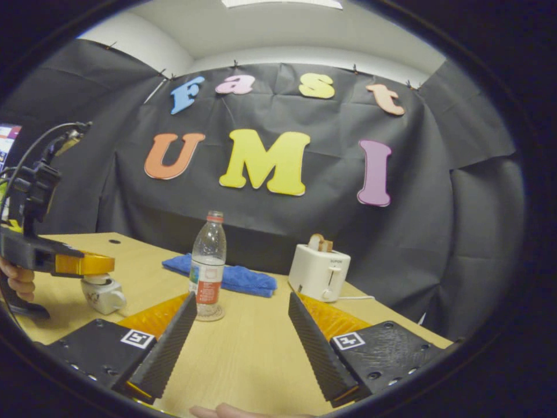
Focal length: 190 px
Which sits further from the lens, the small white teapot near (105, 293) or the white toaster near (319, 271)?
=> white toaster
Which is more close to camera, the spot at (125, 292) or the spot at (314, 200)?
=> spot at (125, 292)
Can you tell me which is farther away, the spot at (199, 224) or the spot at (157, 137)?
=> spot at (157, 137)
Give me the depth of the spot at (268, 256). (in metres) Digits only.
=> 0.717
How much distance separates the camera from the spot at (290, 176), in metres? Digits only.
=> 0.719
